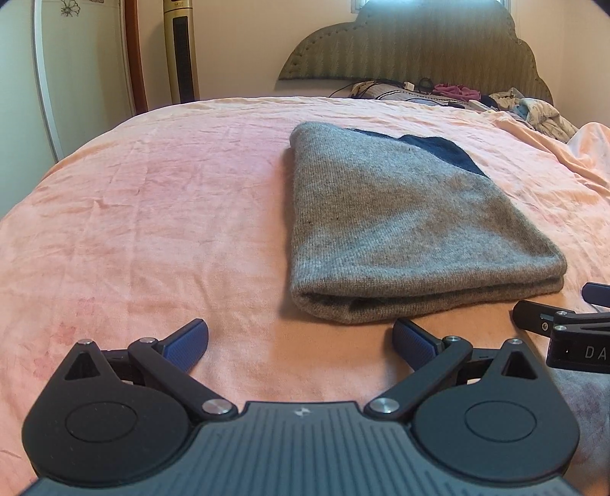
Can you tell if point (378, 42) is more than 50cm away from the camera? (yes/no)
yes

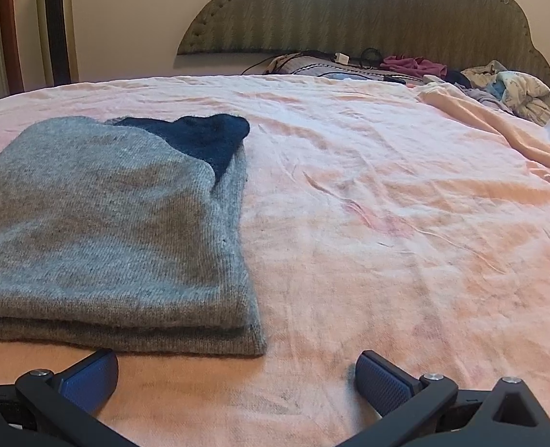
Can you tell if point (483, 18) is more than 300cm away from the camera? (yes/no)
no

